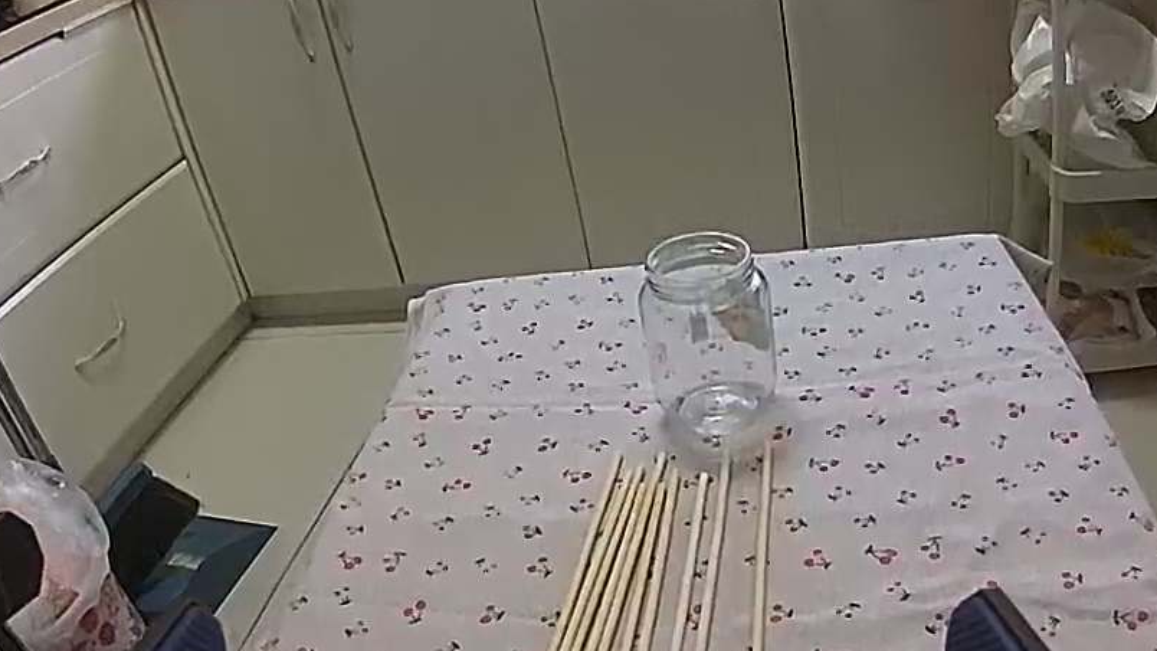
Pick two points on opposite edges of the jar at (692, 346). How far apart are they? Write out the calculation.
Real size ~ 8.0 cm
Endpoints: (648, 354), (773, 334)
Size in the image = sqrt((773 - 648)**2 + (354 - 334)**2) = 127 px
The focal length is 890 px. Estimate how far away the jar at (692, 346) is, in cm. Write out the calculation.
Distance from the camera = focal length * real size / size in the image = 890 * 8.0 / 127 = 56.1 cm
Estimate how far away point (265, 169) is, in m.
1.578
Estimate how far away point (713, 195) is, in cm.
142.2
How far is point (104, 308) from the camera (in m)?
1.367
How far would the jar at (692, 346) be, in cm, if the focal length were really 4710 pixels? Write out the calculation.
Distance from the camera = focal length * real size / size in the image = 4710 * 8.0 / 127 = 296.7 cm
